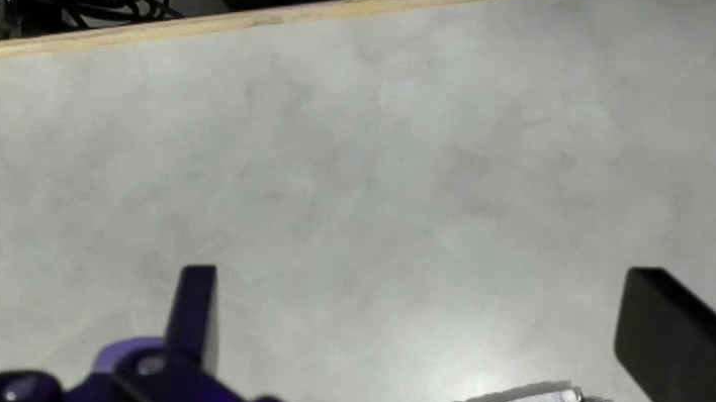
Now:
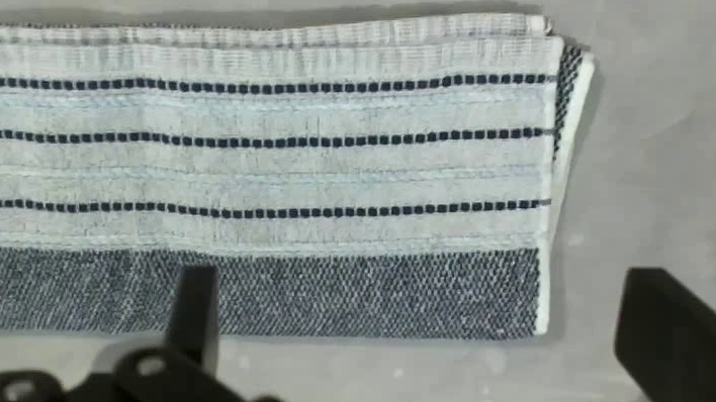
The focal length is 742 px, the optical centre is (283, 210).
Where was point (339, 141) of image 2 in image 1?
out of view
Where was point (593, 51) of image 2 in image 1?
[610, 397]
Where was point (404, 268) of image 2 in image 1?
out of view
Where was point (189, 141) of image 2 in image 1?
out of view
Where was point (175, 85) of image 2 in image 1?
out of view
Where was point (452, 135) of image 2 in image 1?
out of view
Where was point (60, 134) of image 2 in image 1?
out of view
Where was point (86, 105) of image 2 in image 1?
out of view
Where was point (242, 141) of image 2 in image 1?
out of view
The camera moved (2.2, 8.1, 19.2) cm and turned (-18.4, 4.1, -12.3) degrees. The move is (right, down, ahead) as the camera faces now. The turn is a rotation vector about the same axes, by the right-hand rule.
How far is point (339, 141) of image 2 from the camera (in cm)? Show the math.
Same point in image 1: out of view, so can't triangulate
Depth by eye ≈ 37.7 cm
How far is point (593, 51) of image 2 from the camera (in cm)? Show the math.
Same point in image 1: (610, 397)
Lens distortion: small
With the camera's turn undone = (610, 397) rotated by (18.4, -4.1, 12.3) degrees = (518, 210)
Disparity in y = 210 - 51 = 159 px
Pixels from centre = 210 - 210 = 0 px
Depth = (focal length * move down - pixels from centre * move ahead) / disparity = (742 * 8.1 - 0 * 19.2) / 159 = (6010.2 - 0) / 159 = 6010.2 / 159 = 37.8 cm
